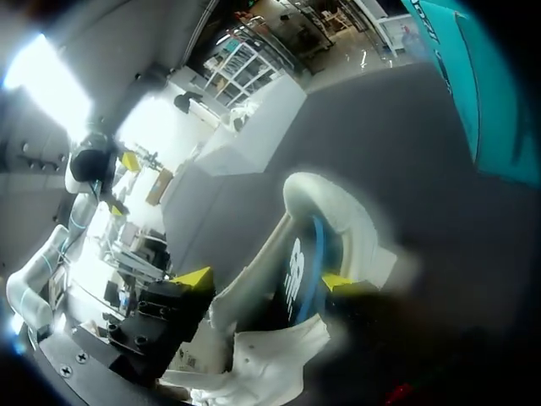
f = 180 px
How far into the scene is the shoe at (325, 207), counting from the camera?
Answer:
The camera is 10 centimeters from the shoe at (325, 207).
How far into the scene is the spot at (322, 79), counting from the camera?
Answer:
The camera is 244 centimeters from the spot at (322, 79).
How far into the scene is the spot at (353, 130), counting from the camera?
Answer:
The camera is 25 centimeters from the spot at (353, 130).
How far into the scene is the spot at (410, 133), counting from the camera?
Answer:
The camera is 16 centimeters from the spot at (410, 133).
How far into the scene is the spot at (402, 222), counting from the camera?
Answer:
The camera is 14 centimeters from the spot at (402, 222).
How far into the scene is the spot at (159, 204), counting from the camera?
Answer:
The camera is 364 centimeters from the spot at (159, 204).
